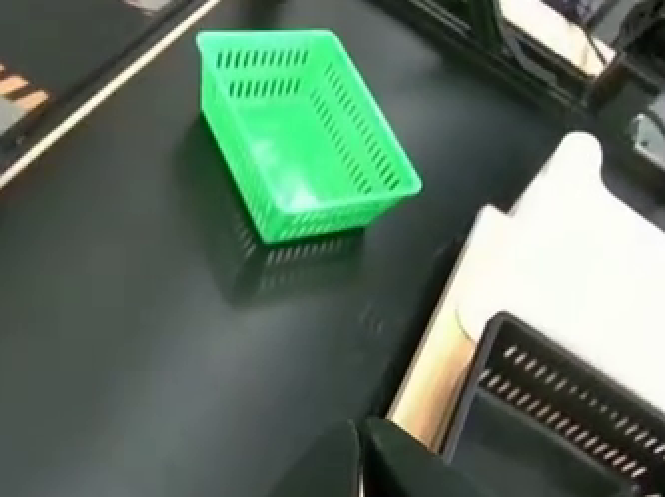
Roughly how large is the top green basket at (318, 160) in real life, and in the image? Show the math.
True size ≈ 16.1 cm
Edge pixels: (259, 33), (349, 228)
Size in the image = sqrt((349 - 259)^2 + (228 - 33)^2) = 215 px
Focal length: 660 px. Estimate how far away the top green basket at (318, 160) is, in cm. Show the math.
Distance = focal length * true size / size in the image = 660 * 16.1 / 215 = 49.4 cm
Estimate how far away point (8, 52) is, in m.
1.619
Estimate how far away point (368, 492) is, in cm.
9.5
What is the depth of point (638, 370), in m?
0.404
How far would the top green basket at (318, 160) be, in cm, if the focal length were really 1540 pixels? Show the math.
Distance = focal length * true size / size in the image = 1540 * 16.1 / 215 = 115.3 cm
